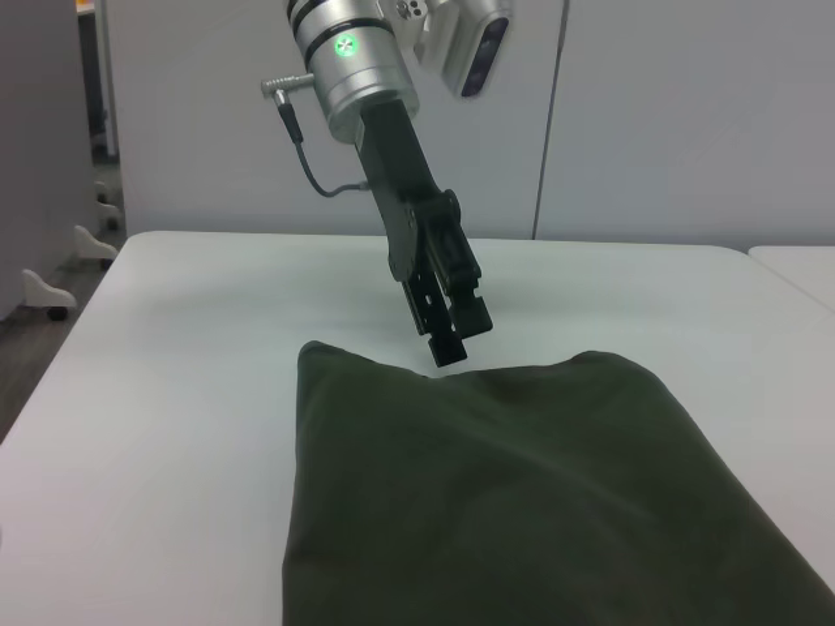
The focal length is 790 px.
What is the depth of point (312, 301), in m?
0.604
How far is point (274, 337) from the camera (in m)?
0.544
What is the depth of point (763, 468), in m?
0.434
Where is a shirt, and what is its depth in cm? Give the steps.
Pixel: (522, 494)
Endpoints: (295, 483), (739, 483)
Size in the image = 739 - 295 = 444 px
True size ~ 22.0 cm
Distance from the camera = focal length * true size / size in the image = 790 * 22.0 / 444 = 39.1 cm
